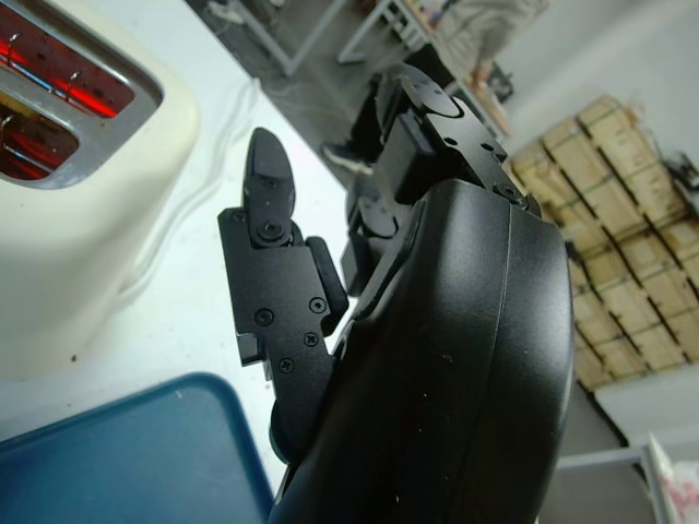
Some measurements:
**Where along the depth axis is pixel (x=164, y=95), counting from the camera? (in m) Number only.**
0.153

**Is pixel (x=23, y=260) more in the foreground than pixel (x=142, y=321)? Return a boolean.**
True

**checking depth order, pixel (x=15, y=413) or pixel (x=190, y=413) nearer the camera?**
pixel (x=15, y=413)

**Check the photo: how much farther is pixel (x=55, y=370) than pixel (x=21, y=490)? (in m) Number only.**
0.036

**How far apart are pixel (x=15, y=413) and pixel (x=190, y=413) in real space, point to point? (in m) Number only.**
0.102

**How far do you reckon pixel (x=23, y=260) is from pixel (x=55, y=370)? (in m) Number only.**
0.158

